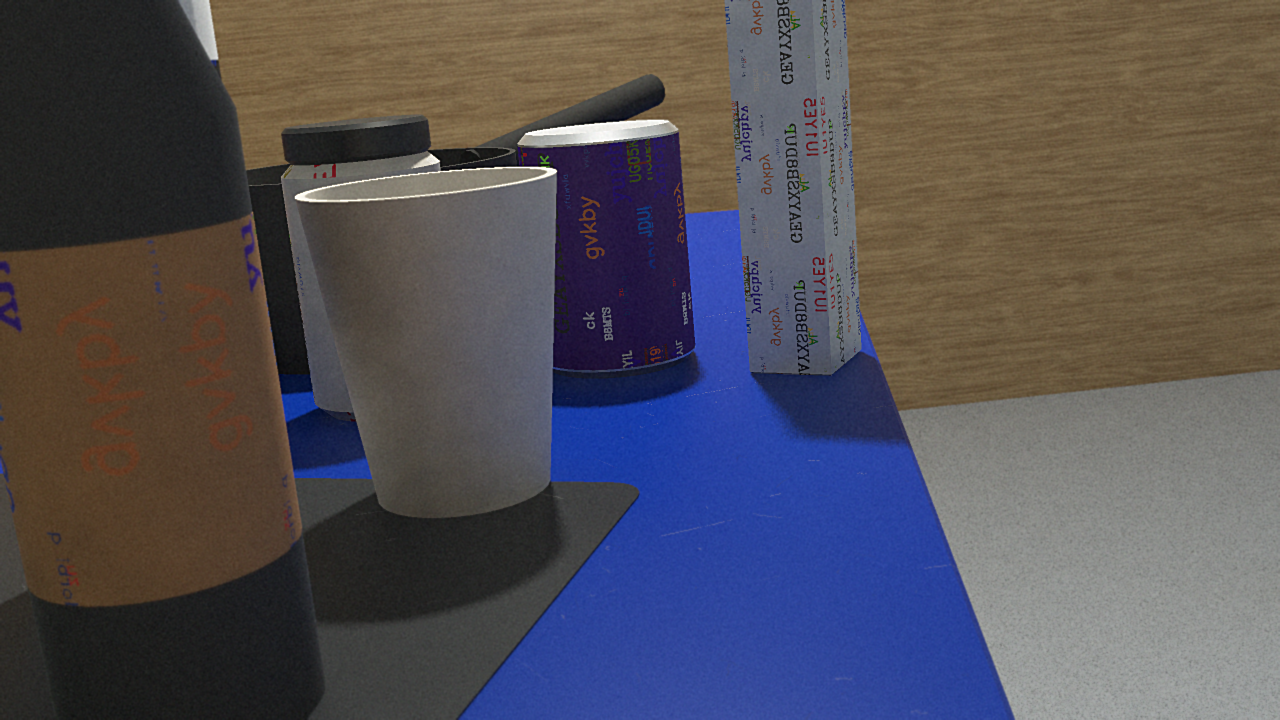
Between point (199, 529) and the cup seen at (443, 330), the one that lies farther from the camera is the cup seen at (443, 330).
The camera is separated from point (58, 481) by 10 inches.
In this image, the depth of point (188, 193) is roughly 10 inches.
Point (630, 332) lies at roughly 23 inches from the camera.
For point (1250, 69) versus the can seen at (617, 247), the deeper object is point (1250, 69).
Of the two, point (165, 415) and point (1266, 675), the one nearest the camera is point (165, 415).
